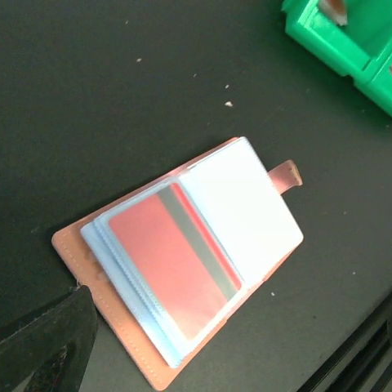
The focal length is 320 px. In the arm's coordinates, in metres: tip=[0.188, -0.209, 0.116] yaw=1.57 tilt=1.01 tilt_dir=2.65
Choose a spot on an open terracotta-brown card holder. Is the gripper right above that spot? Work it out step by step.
Open terracotta-brown card holder: at (183, 269)
Where the gripper would land: (132, 318)
Gap right in the image: about 0.027 m
Gap up in the image: about 0.029 m
Image right, in the arm's axes = (cos(yaw), sin(yaw)) = (cos(1.57), sin(1.57)) = (0.001, 1.000)
Image up, in the arm's axes = (-sin(yaw), cos(yaw)) = (-1.000, 0.001)
Move = gap right * image right + gap up * image up = 0.027 * (0.001, 1.000) + 0.029 * (-1.000, 0.001) = (-0.029, 0.027) m
New position = tip + move = (0.188, -0.209) + (-0.029, 0.027) = (0.159, -0.182) m
Length of the move = sqrt((-0.029)^2 + 0.027^2) = 0.040 m
Lined up (within 0.02 m)? 0.040 >= 0.02, so no
